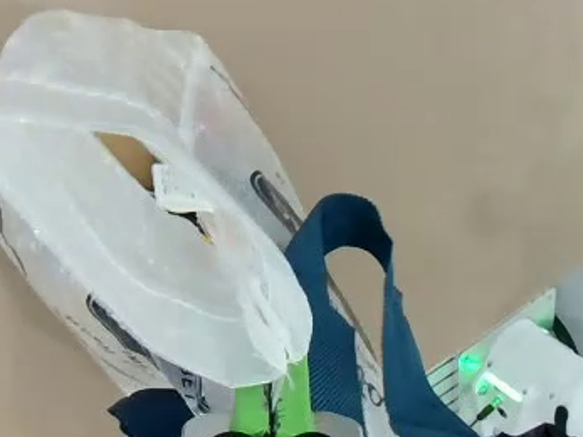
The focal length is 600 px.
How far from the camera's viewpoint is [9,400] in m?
0.385

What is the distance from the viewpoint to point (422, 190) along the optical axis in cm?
52.6

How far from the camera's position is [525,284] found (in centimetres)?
66.2

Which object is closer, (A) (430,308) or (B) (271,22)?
(B) (271,22)

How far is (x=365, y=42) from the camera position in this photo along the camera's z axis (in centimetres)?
45.4

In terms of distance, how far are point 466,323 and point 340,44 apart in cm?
33.3

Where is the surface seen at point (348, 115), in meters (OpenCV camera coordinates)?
(0.045, -0.081, 0.467)

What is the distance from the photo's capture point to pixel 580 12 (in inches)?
23.04

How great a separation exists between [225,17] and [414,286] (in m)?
0.306

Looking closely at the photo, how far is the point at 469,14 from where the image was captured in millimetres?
497

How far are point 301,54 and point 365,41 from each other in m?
0.058

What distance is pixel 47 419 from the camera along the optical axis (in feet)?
1.329

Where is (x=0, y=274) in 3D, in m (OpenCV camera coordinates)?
(-0.188, 0.036, 0.361)

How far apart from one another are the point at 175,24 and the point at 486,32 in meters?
0.291

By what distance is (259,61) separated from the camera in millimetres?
414

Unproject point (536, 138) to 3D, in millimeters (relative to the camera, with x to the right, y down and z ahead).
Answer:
(255, -84, 592)

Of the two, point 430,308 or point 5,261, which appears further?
point 430,308

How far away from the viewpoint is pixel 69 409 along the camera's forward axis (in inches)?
16.28

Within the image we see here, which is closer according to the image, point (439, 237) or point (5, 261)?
point (5, 261)

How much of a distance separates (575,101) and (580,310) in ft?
3.327
